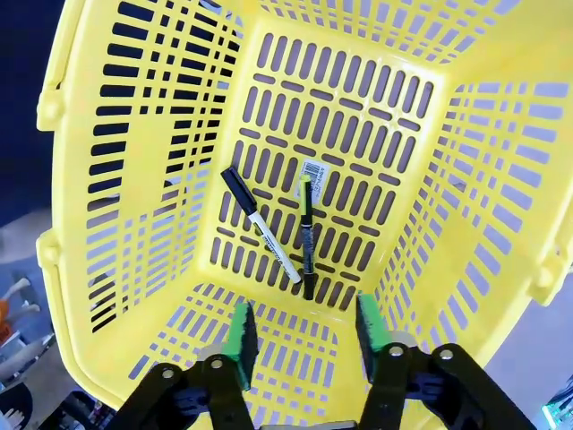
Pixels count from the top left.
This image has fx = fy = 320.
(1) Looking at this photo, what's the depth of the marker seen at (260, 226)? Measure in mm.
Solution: 318
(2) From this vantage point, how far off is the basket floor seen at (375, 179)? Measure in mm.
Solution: 291
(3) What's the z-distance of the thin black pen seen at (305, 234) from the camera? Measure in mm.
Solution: 304
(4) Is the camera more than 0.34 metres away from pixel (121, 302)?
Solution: no
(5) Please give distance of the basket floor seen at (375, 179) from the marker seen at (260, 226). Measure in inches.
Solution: 4.7
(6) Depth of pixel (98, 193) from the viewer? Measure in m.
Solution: 0.179
